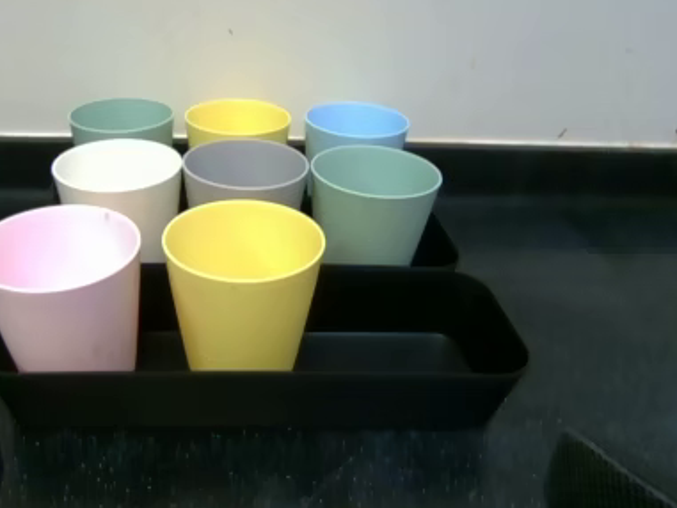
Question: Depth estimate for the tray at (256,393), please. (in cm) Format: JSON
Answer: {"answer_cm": 27}

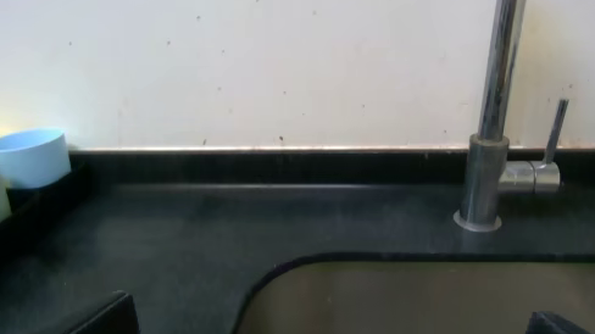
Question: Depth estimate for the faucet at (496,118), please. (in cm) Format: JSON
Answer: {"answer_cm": 38}

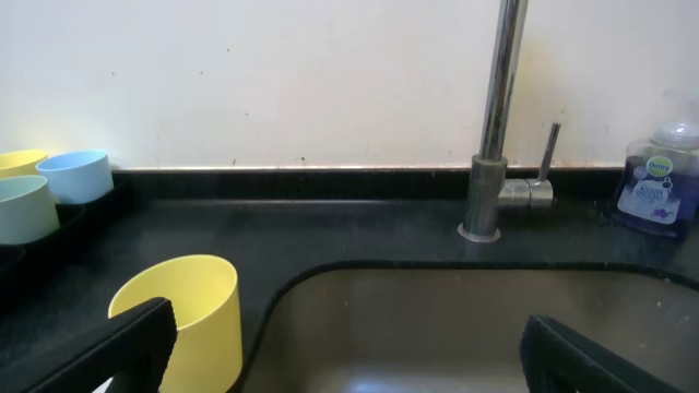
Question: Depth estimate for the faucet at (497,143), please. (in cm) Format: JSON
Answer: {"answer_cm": 39}

